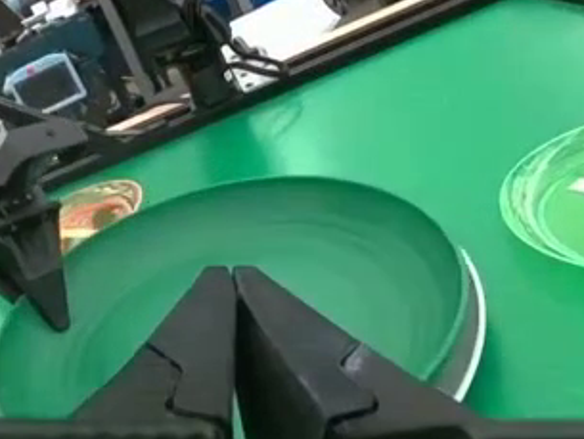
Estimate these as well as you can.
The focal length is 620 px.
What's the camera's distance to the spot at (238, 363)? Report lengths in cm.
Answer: 8.9 cm
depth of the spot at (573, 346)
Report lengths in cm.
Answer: 30.2 cm
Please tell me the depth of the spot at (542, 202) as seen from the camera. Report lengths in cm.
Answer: 40.0 cm
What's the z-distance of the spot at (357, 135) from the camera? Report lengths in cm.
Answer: 56.0 cm
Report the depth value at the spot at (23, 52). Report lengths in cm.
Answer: 207.6 cm
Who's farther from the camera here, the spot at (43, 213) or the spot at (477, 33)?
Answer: The spot at (477, 33)
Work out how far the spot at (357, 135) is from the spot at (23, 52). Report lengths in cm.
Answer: 189.5 cm
